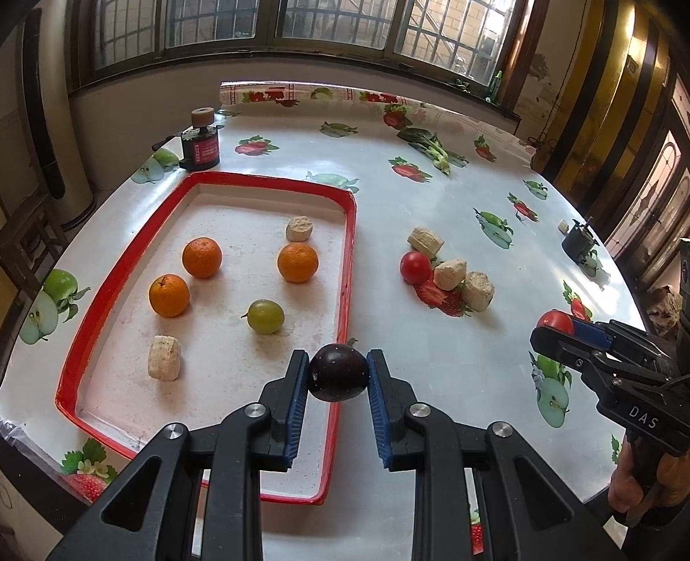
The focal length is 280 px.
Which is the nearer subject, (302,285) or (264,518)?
(264,518)

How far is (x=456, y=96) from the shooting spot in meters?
1.075

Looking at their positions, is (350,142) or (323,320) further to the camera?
(350,142)

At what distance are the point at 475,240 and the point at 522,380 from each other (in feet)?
0.649

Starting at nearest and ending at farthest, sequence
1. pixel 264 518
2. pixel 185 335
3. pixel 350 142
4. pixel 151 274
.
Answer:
pixel 264 518
pixel 185 335
pixel 151 274
pixel 350 142

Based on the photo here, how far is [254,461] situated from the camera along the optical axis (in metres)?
0.063

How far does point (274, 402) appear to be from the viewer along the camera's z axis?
0.083 metres

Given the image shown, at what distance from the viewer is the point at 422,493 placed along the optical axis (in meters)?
0.049

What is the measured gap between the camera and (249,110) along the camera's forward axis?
1.665ft

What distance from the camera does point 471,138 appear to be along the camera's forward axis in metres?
0.623

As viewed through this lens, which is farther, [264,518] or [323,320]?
[323,320]

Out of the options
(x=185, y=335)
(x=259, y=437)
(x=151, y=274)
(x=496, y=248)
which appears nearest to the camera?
(x=259, y=437)

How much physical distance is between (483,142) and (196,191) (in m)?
0.718

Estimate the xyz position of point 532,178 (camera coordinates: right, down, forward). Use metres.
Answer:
(0.534, -0.292, 0.612)

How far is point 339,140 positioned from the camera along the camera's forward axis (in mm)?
477

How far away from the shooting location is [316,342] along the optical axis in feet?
0.683

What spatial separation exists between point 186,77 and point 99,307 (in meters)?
1.485

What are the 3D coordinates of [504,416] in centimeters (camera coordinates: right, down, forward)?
(14.1, 11.8, 19.1)

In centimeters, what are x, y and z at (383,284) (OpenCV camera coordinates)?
(3.6, 0.4, 26.3)

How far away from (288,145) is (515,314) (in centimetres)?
42.9

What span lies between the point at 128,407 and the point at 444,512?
0.207 metres

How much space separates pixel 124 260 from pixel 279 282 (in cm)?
15.0

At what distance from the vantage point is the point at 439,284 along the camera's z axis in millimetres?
268
